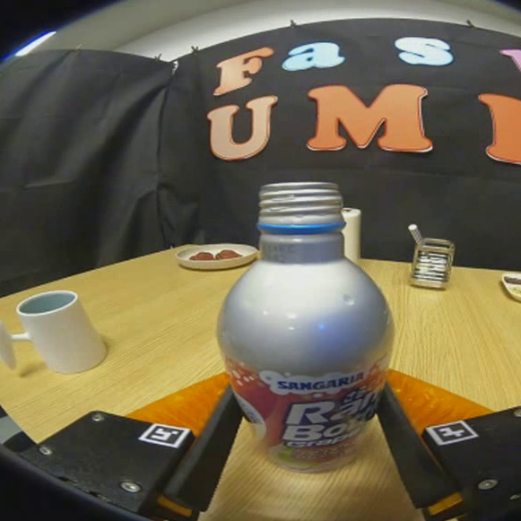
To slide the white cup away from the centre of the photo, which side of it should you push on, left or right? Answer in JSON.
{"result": "right"}
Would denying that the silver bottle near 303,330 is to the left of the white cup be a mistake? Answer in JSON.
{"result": "no"}
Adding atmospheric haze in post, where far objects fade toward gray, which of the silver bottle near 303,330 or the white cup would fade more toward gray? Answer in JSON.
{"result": "the white cup"}
